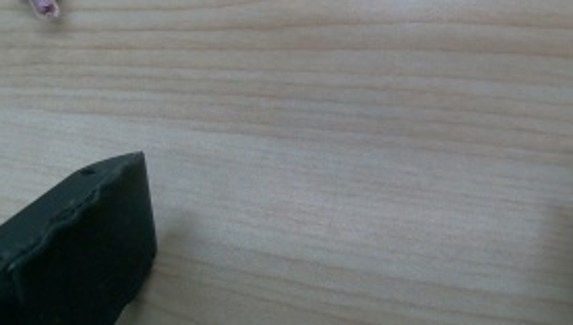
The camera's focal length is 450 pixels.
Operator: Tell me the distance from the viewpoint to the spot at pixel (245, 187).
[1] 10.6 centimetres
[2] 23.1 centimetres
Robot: [1]
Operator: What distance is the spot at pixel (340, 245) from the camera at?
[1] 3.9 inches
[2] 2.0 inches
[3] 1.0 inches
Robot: [1]
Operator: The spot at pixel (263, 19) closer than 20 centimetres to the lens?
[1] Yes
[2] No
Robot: [1]
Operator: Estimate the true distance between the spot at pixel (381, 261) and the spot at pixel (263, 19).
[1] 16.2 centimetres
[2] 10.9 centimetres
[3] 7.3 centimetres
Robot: [3]
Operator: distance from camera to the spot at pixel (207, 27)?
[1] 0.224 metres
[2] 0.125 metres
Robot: [2]
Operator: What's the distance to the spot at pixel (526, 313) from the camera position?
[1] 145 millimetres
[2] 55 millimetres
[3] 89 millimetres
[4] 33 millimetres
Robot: [3]
